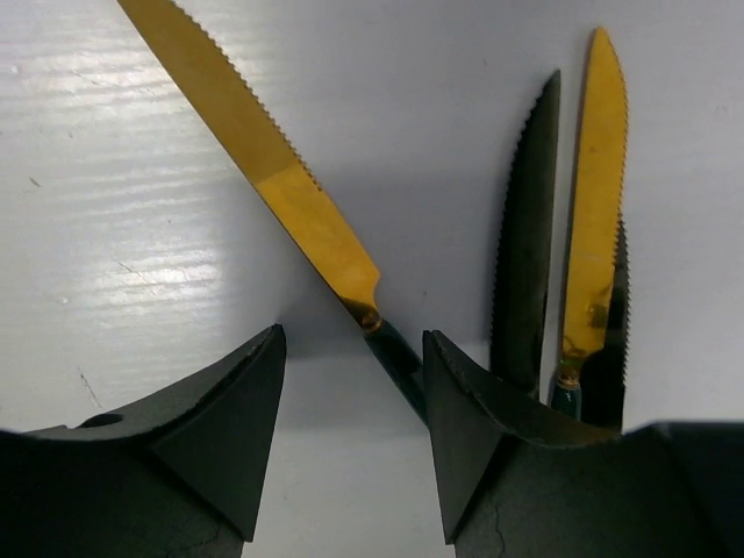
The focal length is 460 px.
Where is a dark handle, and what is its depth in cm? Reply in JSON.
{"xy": [399, 359], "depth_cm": 15.2}
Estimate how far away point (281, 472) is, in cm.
17.6
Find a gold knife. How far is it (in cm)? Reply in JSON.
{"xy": [192, 58], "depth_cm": 11.4}
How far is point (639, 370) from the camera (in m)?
0.173
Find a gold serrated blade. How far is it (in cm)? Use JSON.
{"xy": [602, 133], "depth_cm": 13.0}
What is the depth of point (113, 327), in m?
0.144
